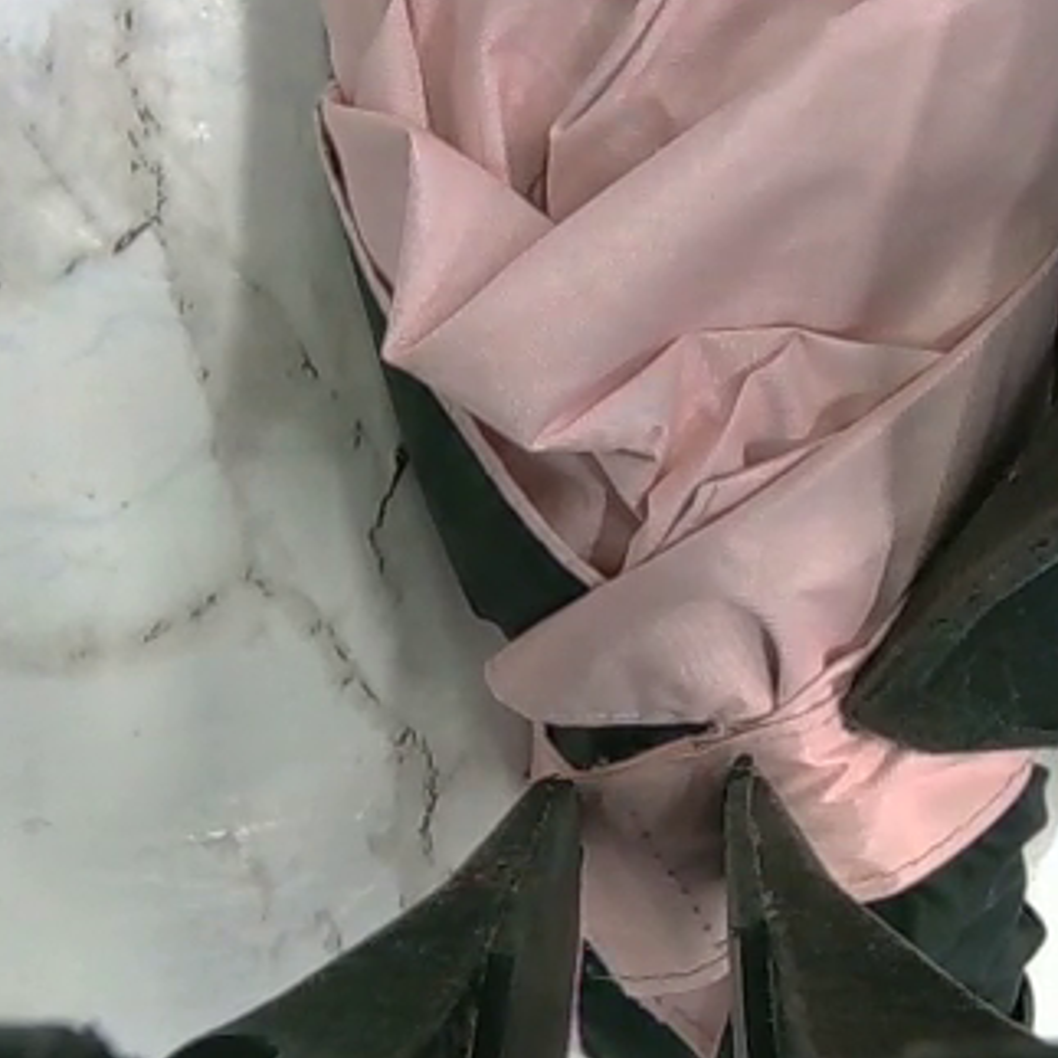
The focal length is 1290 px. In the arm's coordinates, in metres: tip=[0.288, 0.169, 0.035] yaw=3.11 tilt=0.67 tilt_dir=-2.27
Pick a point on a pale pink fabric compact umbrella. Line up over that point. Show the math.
Pale pink fabric compact umbrella: at (705, 132)
Going straight down, the gripper lands at: (651, 809)
Gap right in the image ≈ 0.001 m
Gap up in the image ≈ 0.073 m
Image right, in the arm's axes = (cos(yaw), sin(yaw)) = (cos(3.11), sin(3.11)) = (-1.000, 0.032)
Image up, in the arm's axes = (-sin(yaw), cos(yaw)) = (-0.032, -1.000)
Move = gap right × image right + gap up × image up = 0.001 × (-1.000, 0.032) + 0.073 × (-0.032, -1.000) = (-0.003, -0.073) m
Goal = tip + move = (0.288, 0.169) + (-0.003, -0.073) = (0.285, 0.096) m
Length of the move = √((-0.003)² + (-0.073)²) = 0.073 m
Lined up already (within 0.02 m)? 0.073 ≥ 0.02, so no
